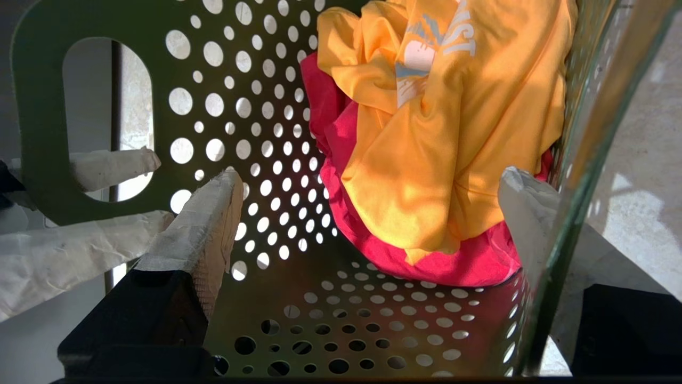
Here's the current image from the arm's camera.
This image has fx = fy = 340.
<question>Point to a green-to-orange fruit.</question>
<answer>I don't see a green-to-orange fruit.</answer>
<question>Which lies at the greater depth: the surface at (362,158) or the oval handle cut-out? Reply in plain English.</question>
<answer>Probably the oval handle cut-out.</answer>
